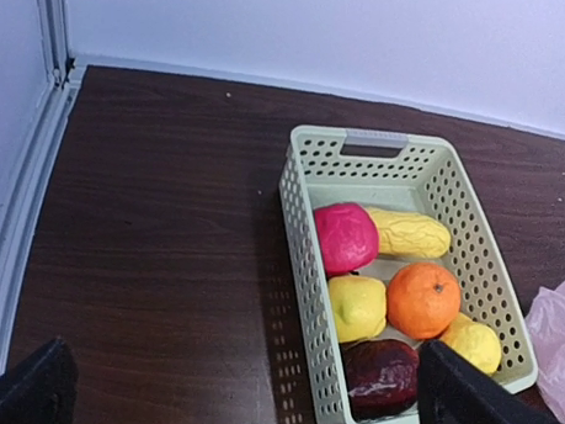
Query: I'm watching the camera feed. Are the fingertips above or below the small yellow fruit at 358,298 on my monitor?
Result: Below.
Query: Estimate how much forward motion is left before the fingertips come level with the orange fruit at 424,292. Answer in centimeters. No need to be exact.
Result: 19 cm.
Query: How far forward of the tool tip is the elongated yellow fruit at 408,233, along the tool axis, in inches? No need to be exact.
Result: 11 in.
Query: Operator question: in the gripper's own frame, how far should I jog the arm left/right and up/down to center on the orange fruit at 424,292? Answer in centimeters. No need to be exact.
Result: 16 cm right, then 17 cm down.
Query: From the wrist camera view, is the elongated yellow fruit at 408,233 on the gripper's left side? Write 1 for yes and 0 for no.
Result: 0
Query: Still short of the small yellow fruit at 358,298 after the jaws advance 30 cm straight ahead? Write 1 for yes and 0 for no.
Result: 0
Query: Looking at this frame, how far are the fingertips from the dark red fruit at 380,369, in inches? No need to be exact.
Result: 10 in.
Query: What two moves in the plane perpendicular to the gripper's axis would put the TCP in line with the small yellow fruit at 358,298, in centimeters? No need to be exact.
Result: 9 cm right, then 15 cm down.
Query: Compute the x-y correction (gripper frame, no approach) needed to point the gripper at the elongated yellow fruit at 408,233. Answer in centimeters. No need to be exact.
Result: 17 cm right, then 16 cm down.
